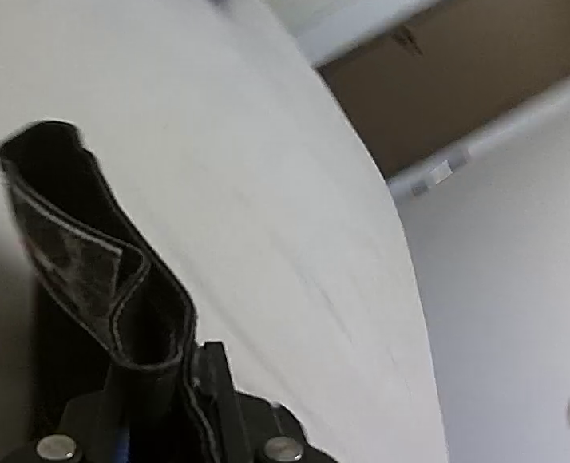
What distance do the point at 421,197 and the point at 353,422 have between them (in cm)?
279.7

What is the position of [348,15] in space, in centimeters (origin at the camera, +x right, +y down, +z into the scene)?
(43.2, -127.9, 274.9)

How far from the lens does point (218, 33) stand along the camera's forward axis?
2.503 ft

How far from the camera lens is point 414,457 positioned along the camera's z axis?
25.91 inches

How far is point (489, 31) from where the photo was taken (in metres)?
2.778

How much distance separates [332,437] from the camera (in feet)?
1.470

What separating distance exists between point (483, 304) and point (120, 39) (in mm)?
2210

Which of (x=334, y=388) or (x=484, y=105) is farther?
(x=484, y=105)

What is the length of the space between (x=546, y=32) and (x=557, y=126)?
2.026ft

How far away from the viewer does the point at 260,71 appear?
87.4 centimetres

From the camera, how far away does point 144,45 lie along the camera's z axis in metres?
0.478

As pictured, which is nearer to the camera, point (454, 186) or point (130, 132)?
point (130, 132)

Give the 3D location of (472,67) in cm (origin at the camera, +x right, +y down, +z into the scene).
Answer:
(127.7, -104.3, 295.0)

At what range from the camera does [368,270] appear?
2.872ft

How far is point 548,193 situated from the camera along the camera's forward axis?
243.9 cm

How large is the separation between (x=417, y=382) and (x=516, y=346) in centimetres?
138.3

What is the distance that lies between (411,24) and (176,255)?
2.903 meters

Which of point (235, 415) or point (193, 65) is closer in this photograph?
point (235, 415)

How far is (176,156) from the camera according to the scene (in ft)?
1.388

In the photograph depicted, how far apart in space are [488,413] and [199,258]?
6.090 feet

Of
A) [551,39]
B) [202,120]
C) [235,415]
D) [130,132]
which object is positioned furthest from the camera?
[551,39]

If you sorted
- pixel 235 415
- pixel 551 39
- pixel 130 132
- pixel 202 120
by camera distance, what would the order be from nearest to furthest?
pixel 235 415 < pixel 130 132 < pixel 202 120 < pixel 551 39

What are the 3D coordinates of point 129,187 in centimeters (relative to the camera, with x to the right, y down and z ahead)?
(-11.0, -3.1, 33.6)
